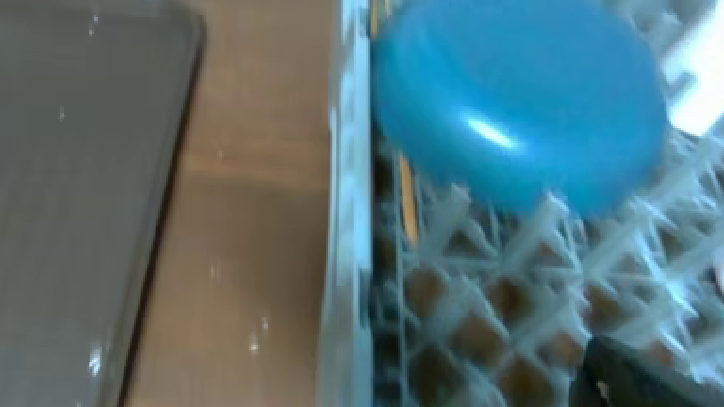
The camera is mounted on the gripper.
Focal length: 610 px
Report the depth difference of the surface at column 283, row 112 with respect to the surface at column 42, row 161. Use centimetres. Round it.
Roughly 6 cm
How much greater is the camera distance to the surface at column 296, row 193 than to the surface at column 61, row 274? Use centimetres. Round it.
Roughly 7 cm
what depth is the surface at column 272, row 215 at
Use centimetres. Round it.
Roughly 42 cm
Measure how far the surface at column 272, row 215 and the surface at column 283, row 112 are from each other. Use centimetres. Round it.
Roughly 9 cm
